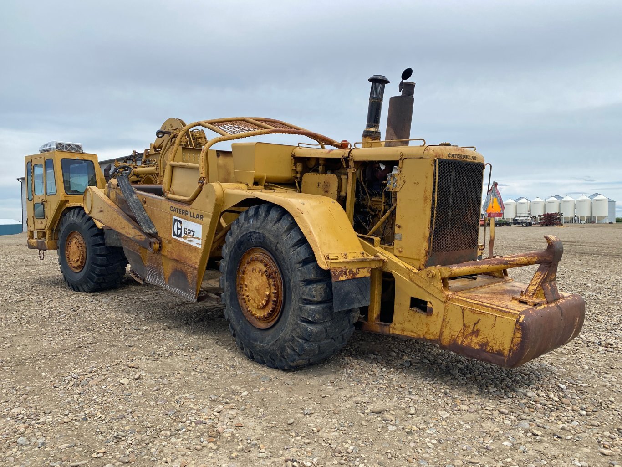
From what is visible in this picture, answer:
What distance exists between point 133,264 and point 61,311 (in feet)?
3.88

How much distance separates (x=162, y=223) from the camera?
6039mm

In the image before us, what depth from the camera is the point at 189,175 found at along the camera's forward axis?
5953mm

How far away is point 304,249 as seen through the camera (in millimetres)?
4125

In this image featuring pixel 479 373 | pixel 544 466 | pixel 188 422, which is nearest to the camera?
pixel 544 466

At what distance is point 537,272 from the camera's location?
13.4 ft

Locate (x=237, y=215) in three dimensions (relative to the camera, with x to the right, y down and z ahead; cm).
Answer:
(-88, -22, 580)

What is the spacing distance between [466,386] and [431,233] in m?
1.33

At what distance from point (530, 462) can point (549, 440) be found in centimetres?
34

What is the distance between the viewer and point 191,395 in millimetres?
3840

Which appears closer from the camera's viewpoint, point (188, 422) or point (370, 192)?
point (188, 422)

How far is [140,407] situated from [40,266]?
9860 millimetres

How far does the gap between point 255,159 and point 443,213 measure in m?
2.08

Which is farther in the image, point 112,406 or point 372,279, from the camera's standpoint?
point 372,279

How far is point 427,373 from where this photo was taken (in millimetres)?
4281

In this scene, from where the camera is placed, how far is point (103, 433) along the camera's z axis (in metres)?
3.28

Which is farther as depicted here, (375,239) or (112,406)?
(375,239)

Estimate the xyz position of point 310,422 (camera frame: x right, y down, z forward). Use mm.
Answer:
(-2, 1345, 3414)

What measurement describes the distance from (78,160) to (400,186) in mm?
6882

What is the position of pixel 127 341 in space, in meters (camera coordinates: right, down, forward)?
(-2.03, 1.20, 5.29)

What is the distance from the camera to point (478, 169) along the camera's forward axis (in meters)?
4.78

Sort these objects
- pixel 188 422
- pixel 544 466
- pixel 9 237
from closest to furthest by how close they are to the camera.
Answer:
pixel 544 466, pixel 188 422, pixel 9 237

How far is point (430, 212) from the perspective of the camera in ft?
14.1
